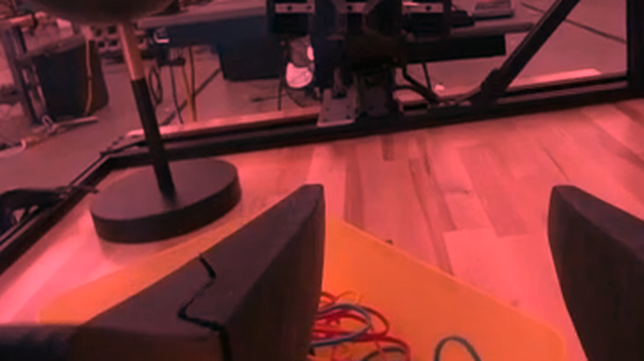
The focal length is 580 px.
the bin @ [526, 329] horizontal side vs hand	Right
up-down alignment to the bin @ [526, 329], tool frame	12.9 centimeters down
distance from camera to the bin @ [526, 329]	26.2 centimeters
